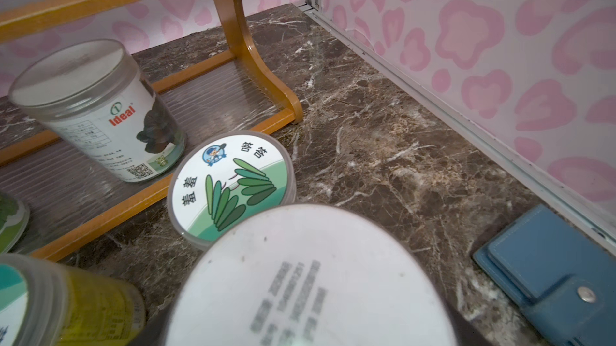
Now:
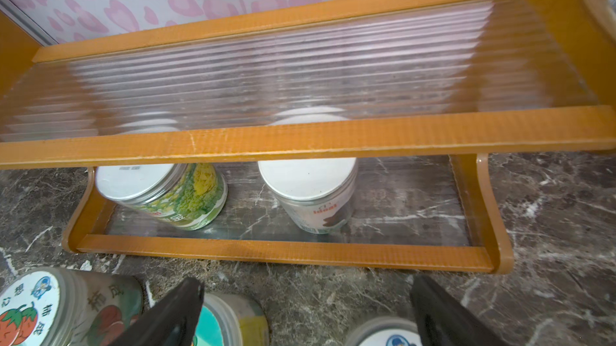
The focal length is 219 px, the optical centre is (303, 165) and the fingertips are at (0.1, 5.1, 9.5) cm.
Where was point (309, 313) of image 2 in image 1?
[179, 244]
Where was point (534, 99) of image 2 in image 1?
out of view
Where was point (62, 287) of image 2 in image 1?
out of view
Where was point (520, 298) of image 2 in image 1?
[323, 127]
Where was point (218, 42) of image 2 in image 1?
out of view
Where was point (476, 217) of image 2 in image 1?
[274, 95]
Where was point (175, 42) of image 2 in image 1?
out of view
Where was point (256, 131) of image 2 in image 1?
out of view
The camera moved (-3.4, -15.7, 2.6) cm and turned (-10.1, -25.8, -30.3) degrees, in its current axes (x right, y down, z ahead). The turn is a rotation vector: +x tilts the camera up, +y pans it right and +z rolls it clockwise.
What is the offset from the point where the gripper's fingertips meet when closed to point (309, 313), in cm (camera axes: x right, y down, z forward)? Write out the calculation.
In image 1: (179, 244)
Lens distortion: small
Corrected for the turn = (179, 244) rotated by (10.1, 25.8, 30.3) degrees = (278, 158)
Parallax in y = 158 - 313 = -155 px
Pixels from centre = 158 - 165 = -7 px
Depth = (focal length * move down - pixels from centre * move ahead) / parallax = (219 * (-15.7) - (-7) * 2.6) / (-155) = (-3438.3 - (-18.2)) / (-155) = -3420.1 / (-155) = 22.1 cm
Right of the camera ≈ 0.6 cm
Down from the camera ≈ 13.9 cm
Offset = (right, down, depth) - fingertips = (0.6, 13.9, 22.1) - (0.1, 5.1, 9.5) = (0.5, 8.8, 12.6) cm
Is that point where the fingertips would close? no
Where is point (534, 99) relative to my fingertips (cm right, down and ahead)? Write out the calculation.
In image 1: out of view, so can't triangulate
Depth by eye ≈ 12.6 cm
Right of the camera ≈ 13.3 cm
Down from the camera ≈ -3.6 cm
Offset = (right, down, depth) - fingertips = (13.3, -3.6, 12.6) - (0.1, 5.1, 9.5) = (13.2, -8.7, 3.1) cm
Is that point where the fingertips would close? no
